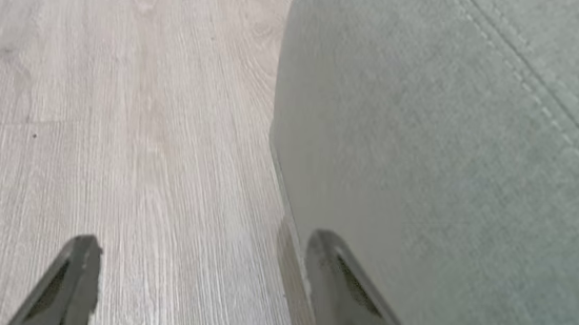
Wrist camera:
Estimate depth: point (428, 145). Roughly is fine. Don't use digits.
nine inches
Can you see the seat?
yes
